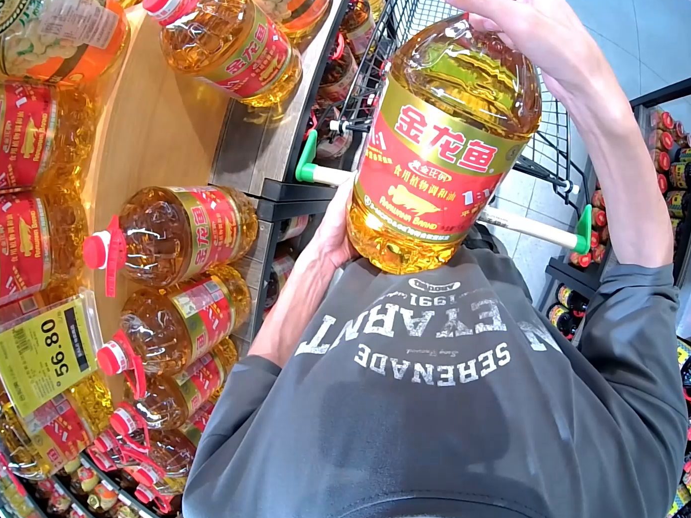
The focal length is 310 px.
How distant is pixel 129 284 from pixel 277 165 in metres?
0.364

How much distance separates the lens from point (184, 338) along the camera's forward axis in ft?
1.399

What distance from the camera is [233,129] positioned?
0.584 m

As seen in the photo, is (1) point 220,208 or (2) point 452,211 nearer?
(2) point 452,211

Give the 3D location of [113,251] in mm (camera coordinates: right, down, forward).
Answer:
(-261, -9, 271)

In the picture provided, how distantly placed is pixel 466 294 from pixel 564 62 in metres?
0.238

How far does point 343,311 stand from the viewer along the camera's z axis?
1.112ft

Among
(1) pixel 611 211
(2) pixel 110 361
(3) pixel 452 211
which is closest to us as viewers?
(1) pixel 611 211

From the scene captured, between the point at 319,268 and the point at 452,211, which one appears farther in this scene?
the point at 319,268

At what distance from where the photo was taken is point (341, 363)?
0.232 m

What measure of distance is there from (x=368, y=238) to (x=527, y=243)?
1250 millimetres

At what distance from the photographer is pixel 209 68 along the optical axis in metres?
0.347

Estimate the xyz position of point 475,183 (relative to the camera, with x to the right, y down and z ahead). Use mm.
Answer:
(116, -69, 254)

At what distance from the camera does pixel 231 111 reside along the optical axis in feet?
1.910

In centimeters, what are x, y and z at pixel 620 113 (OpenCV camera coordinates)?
(15.7, -8.6, 10.7)

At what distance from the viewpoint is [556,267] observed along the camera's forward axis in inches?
46.93

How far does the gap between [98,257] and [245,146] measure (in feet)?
1.278

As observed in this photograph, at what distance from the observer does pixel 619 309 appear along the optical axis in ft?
0.643

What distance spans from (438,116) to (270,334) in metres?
0.333

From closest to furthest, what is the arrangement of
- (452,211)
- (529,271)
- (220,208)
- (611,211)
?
(611,211)
(452,211)
(220,208)
(529,271)

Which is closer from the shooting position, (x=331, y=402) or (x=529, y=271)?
(x=331, y=402)

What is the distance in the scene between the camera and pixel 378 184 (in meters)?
0.300

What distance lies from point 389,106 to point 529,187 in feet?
4.240
